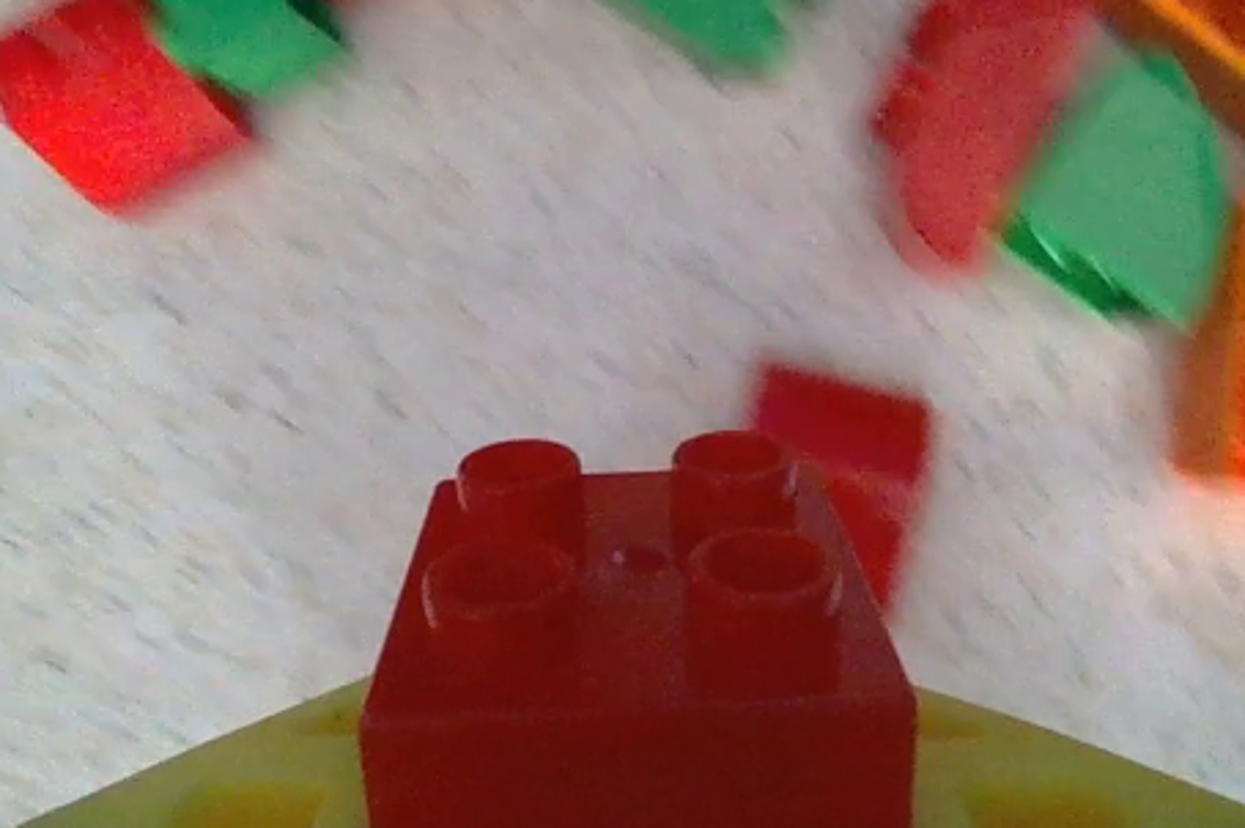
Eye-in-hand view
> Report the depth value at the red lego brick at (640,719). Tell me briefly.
It's roughly 5.5 cm from the lens.
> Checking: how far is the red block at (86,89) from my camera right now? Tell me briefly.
Roughly 18.3 cm.
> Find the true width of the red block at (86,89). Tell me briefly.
roughly 3.0 cm
